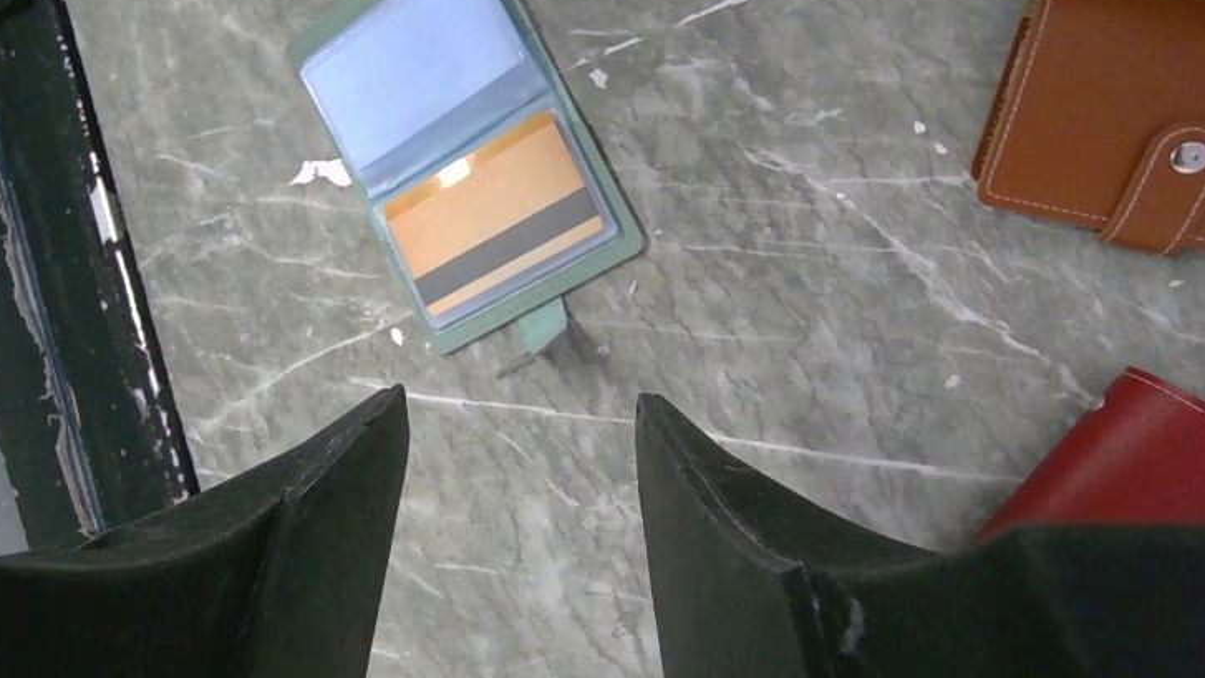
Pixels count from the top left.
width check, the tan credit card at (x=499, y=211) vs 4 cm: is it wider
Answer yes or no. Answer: yes
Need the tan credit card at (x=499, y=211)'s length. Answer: 9 cm end to end.
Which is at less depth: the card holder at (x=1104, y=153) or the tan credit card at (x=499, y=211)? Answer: The card holder is closer.
